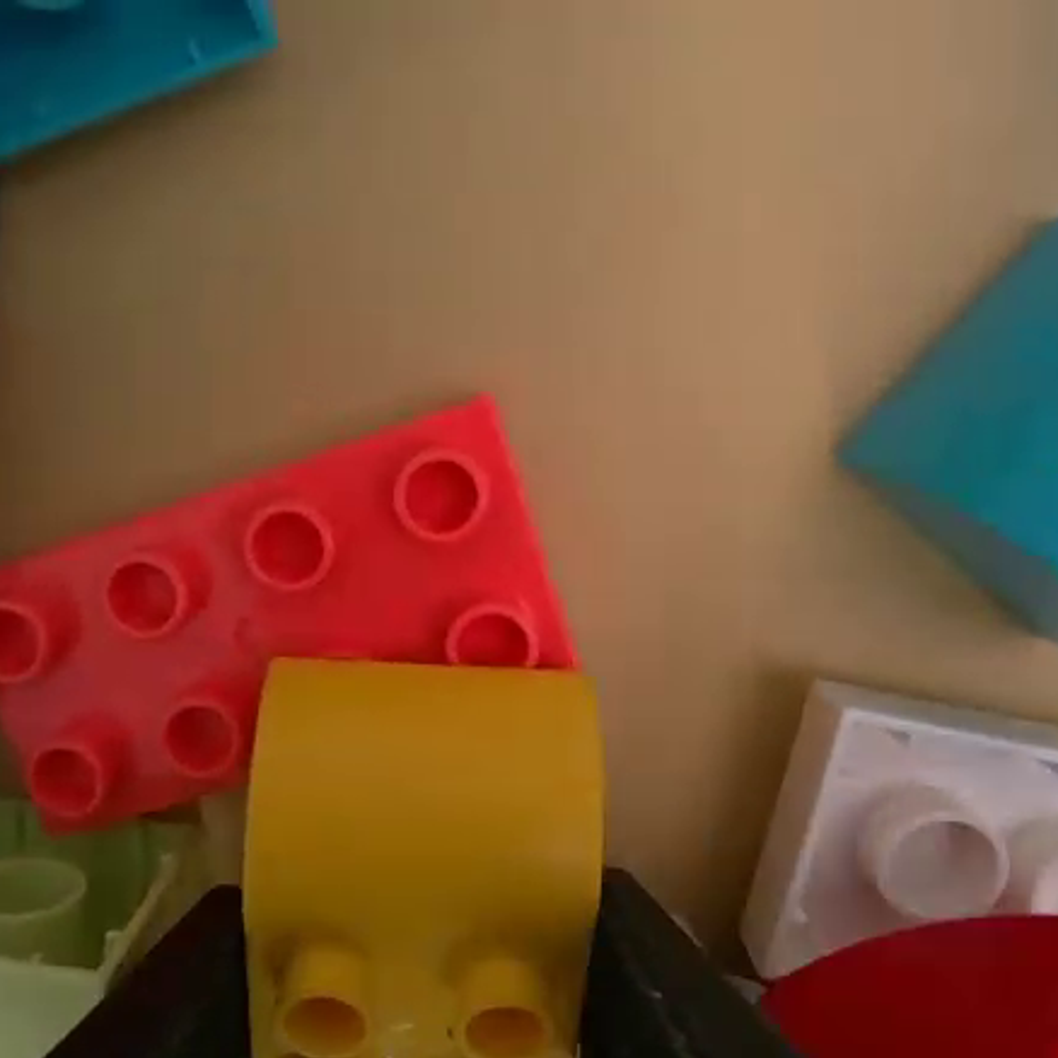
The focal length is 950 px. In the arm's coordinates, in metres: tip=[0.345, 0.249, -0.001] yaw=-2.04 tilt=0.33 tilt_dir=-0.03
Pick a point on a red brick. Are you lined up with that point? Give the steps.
Red brick: pixel (237, 607)
Where the gripper would land: (419, 931)
Offset right in the image ≈ -0.019 m
Offset up in the image ≈ 0.032 m
Image right, in the arm's axes = (cos(yaw), sin(yaw)) = (cos(-2.04), sin(-2.04)) = (-0.452, -0.892)
Image up, in the arm's axes = (-sin(yaw), cos(yaw)) = (0.892, -0.452)
Move = offset right · image right + offset up · image up = -0.019 · (-0.452, -0.892) + 0.032 · (0.892, -0.452) = (0.037, 0.002) m
Target = tip + move = (0.345, 0.249) + (0.037, 0.002) = (0.382, 0.251) m
Length of the move = √(0.037² + 0.002²) = 0.037 m
Lined up (within 0.02 m)? 0.037 ≥ 0.02, so no
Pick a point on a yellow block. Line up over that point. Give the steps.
Yellow block: pixel (426, 783)
Where the gripper would land: (419, 931)
Offset right in the image ≈ 0.002 m
Offset up in the image ≈ 0.019 m
Image right, in the arm's axes = (cos(yaw), sin(yaw)) = (cos(-2.04), sin(-2.04)) = (-0.452, -0.892)
Image up, in the arm's axes = (-sin(yaw), cos(yaw)) = (0.892, -0.452)
Move = offset right · image right + offset up · image up = 0.002 · (-0.452, -0.892) + 0.019 · (0.892, -0.452) = (0.016, -0.010) m
Target = tip + move = (0.345, 0.249) + (0.016, -0.010) = (0.361, 0.239) m
Length of the move = √(0.016² + (-0.010)²) = 0.019 m
Lined up before the move (within 0.02 m)? 0.019 < 0.02, so yes
